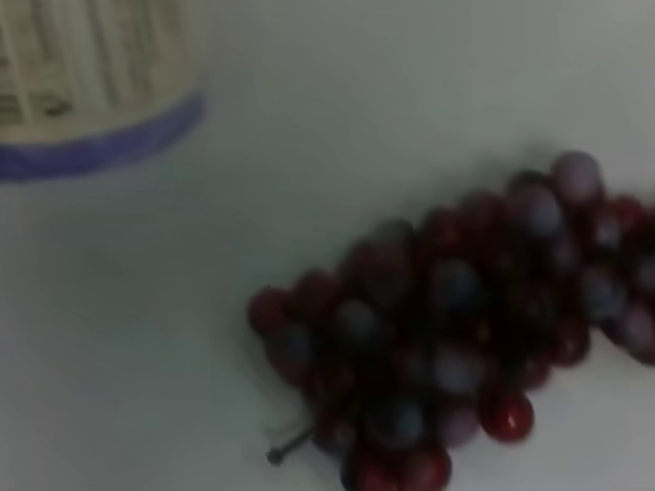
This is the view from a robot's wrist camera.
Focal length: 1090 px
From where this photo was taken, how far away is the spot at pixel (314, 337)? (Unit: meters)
0.362 m
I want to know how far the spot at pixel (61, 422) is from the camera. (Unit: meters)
0.380 m
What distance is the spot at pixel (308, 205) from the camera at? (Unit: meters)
0.414 m
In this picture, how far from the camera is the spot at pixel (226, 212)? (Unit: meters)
0.412 m
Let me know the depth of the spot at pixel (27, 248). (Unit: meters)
0.405 m
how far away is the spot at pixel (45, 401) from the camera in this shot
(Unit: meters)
0.383 m
